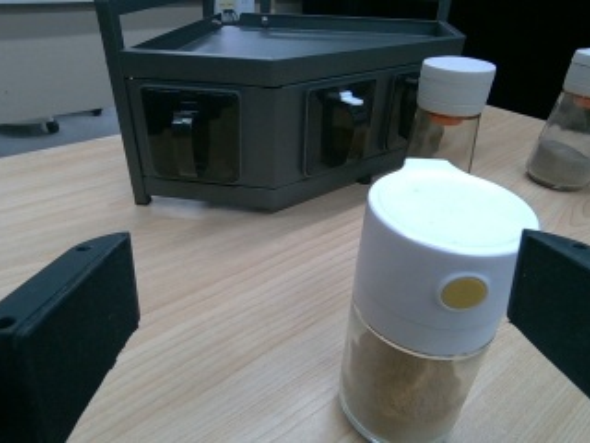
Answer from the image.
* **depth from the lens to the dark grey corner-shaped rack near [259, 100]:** 12.9 inches
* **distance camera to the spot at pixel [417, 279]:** 5.7 inches
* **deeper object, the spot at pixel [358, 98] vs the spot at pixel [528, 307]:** the spot at pixel [358, 98]
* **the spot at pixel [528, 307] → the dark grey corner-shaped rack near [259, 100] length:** 10.8 inches
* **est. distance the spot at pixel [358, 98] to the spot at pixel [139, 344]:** 11.2 inches
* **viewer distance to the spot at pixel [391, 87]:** 16.1 inches
